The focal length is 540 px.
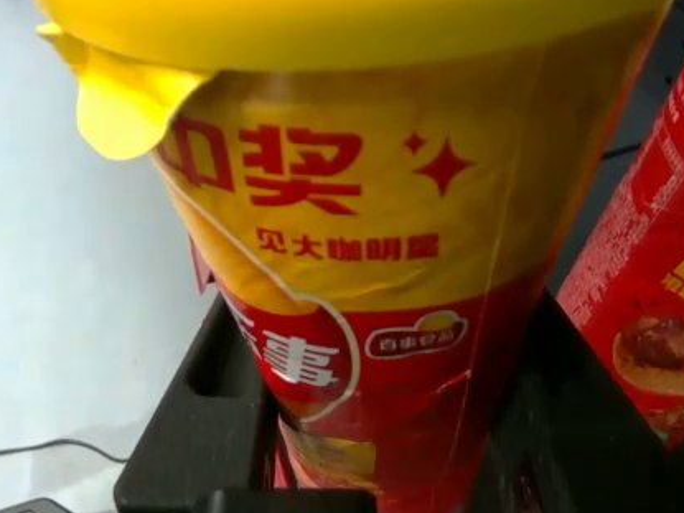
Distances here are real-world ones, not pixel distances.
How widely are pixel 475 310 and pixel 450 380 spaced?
15 mm

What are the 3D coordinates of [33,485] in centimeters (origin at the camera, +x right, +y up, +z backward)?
(-64.7, -48.2, -111.9)

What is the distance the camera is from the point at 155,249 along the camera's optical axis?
148.1cm

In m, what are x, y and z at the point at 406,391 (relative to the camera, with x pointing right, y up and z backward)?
(0.009, -0.019, -0.076)

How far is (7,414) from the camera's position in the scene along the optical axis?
122.2 centimetres

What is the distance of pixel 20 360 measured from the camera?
51.22 inches

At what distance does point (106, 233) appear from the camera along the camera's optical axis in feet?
4.990

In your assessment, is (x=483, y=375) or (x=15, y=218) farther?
(x=15, y=218)

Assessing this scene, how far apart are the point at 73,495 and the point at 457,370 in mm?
1266

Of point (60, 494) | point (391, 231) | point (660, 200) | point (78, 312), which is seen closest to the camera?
point (391, 231)

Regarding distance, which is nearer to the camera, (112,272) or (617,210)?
(617,210)

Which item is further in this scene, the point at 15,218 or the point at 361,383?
the point at 15,218

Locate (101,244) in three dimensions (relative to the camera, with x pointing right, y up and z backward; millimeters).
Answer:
(-673, 32, -1498)

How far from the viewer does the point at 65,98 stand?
1.875 metres

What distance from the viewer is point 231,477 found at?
7.2 centimetres

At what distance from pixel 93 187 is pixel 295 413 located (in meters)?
1.728

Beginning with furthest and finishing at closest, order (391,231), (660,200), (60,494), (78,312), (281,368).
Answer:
(78,312), (60,494), (660,200), (281,368), (391,231)

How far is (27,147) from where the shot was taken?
1741 mm

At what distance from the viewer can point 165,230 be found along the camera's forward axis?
1.518 metres

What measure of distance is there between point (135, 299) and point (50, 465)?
16.90 inches

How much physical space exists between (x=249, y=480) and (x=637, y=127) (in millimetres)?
356

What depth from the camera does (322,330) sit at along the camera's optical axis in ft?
0.215
